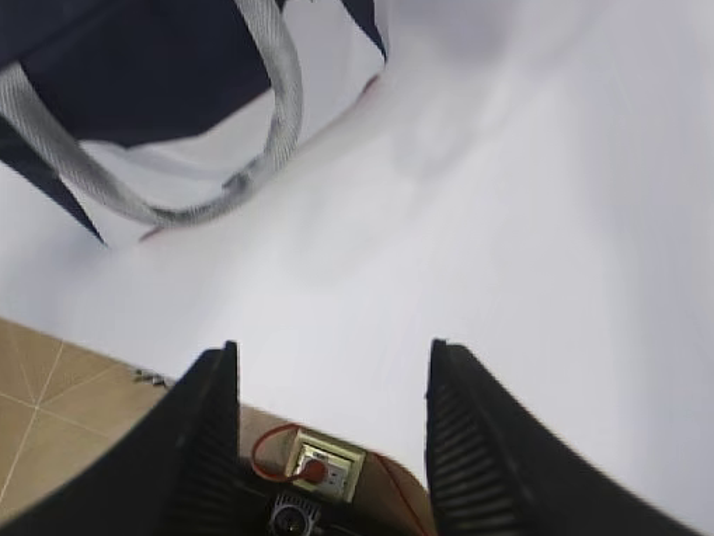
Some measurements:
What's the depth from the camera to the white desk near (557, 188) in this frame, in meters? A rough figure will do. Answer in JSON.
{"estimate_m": 0.45}
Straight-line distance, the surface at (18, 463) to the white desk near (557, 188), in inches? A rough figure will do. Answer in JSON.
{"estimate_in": 52}
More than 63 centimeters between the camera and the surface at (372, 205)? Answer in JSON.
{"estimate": false}
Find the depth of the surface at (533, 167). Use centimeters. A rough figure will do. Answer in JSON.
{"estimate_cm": 45}
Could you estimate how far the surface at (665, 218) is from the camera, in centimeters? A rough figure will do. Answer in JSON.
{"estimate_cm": 43}
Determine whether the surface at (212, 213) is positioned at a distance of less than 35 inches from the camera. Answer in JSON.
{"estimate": true}
